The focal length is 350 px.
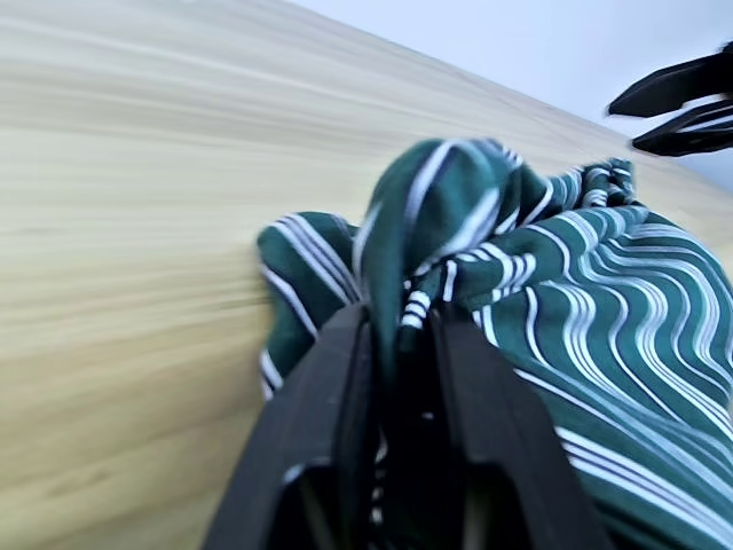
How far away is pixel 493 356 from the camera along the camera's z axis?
0.068m

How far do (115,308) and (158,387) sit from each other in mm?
30

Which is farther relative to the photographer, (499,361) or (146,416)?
(146,416)

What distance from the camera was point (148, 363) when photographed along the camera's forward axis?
0.342 ft

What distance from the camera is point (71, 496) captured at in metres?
0.079

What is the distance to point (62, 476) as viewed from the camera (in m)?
0.081

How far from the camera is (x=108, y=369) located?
99 millimetres

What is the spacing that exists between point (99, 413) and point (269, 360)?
4.5 centimetres

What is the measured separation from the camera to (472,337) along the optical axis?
71 millimetres

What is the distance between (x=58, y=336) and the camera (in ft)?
0.326

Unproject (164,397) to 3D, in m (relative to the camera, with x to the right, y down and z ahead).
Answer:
(-0.061, 0.030, 0.100)

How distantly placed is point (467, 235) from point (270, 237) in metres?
0.079

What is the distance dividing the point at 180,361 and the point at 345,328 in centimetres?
6.4

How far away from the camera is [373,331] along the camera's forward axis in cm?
7.8

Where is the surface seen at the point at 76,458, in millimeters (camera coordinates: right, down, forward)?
(-73, 40, 84)

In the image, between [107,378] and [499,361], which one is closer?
[499,361]

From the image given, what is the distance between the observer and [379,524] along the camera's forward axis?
0.084 meters

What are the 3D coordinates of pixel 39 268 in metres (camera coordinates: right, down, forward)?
(-0.104, -0.008, 0.107)

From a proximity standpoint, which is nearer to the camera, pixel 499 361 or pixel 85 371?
pixel 499 361

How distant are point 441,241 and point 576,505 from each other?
6.4cm

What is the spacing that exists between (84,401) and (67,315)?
2.9 centimetres
